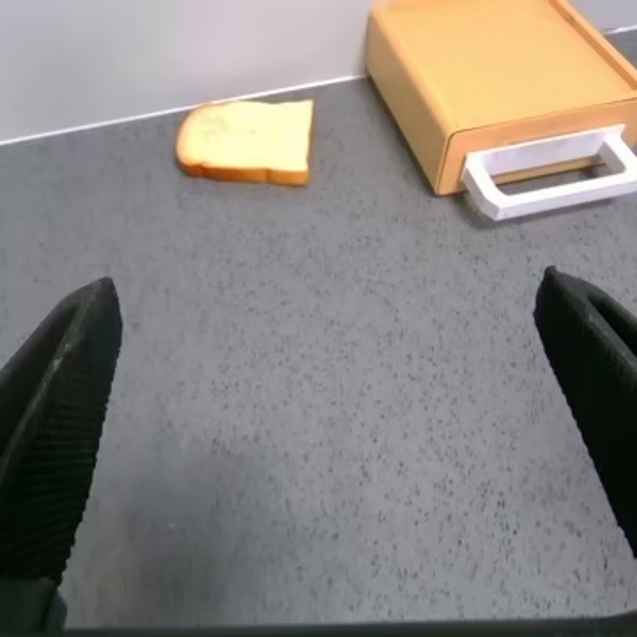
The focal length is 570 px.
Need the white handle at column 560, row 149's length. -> About 14.9 cm.
